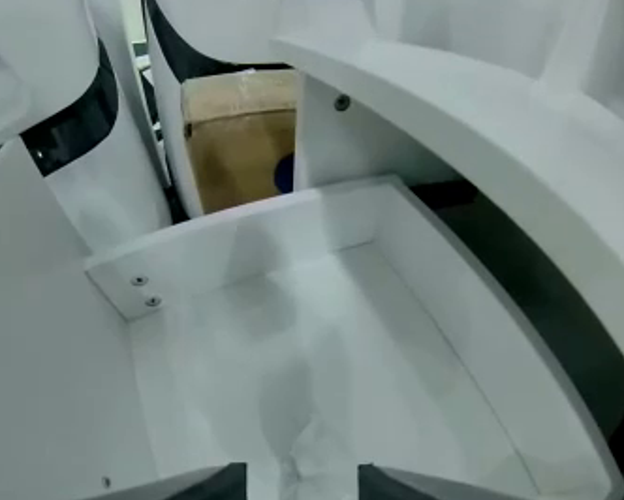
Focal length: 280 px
The camera depth at the drawer near (448, 375) is 0.226 m.
Judging by eye, the surface at (62, 339) is 0.127 m from the camera.
The surface at (243, 435) is at a depth of 0.183 m.
From the camera's viewpoint, the farther of the surface at (517, 405) and the surface at (93, 230) is the surface at (93, 230).
The distance between the lens and the surface at (218, 136) is 0.313 m.
In this image, the depth of the surface at (296, 307) is roughly 0.266 m.
Seen from the camera, the surface at (431, 141) lies at a depth of 0.100 m.
Measured point to point, the drawer near (448, 375) and the surface at (296, 307) are 0.157 m apart.
